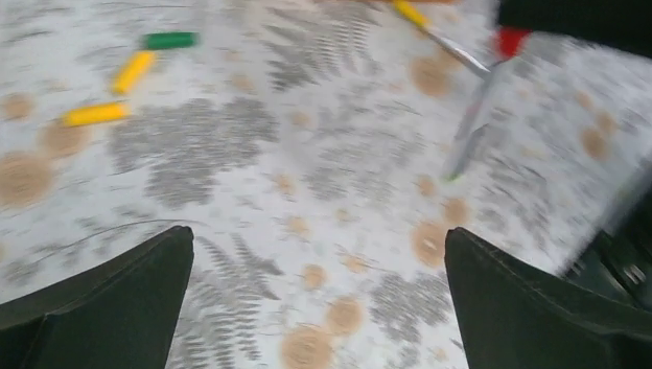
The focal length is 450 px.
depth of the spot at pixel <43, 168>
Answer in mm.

314 mm

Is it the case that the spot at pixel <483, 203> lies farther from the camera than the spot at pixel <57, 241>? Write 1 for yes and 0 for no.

1

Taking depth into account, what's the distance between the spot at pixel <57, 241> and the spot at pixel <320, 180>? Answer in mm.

199 mm

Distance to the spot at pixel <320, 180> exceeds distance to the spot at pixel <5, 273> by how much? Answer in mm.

95 mm

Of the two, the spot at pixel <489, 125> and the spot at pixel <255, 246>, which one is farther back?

the spot at pixel <489, 125>

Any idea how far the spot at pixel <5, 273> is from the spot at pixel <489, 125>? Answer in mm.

436 mm

